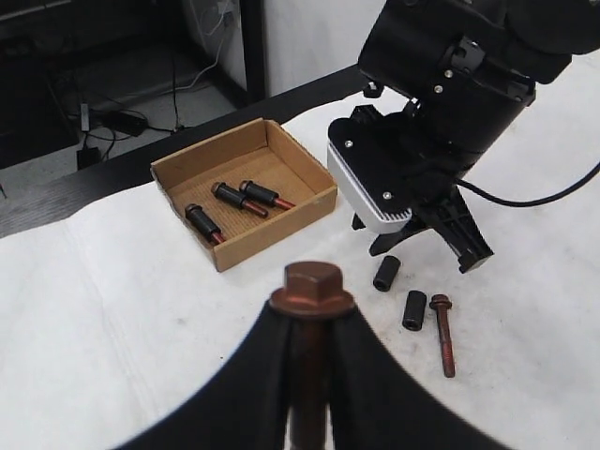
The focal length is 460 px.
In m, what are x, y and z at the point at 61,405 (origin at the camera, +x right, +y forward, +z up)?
(-0.195, 0.382, -0.164)

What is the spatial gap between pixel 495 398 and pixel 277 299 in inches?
13.63

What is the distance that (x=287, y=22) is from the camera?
136.8 centimetres

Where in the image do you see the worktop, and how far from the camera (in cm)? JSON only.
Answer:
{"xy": [112, 309], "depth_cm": 44.1}

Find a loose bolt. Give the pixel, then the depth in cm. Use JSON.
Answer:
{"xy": [444, 333], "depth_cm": 41.1}

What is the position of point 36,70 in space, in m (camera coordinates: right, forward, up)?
(-0.835, 1.474, 0.424)

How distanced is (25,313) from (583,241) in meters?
0.563

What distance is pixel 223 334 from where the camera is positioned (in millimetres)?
423

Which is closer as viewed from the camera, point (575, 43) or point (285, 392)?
point (285, 392)

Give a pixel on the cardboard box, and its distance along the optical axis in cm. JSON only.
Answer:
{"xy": [282, 230], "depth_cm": 48.3}

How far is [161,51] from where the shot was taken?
2114mm

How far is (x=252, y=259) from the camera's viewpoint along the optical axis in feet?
1.576

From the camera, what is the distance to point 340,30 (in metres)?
1.167

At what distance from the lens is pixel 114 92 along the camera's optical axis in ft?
6.203

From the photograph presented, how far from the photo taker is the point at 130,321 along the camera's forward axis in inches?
17.07

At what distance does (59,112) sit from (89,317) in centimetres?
137.9

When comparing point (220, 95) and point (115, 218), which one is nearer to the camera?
point (115, 218)

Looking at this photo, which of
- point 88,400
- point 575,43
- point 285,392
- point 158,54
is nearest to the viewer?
point 285,392

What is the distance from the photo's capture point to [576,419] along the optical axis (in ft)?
1.214

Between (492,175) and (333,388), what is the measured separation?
51.7cm
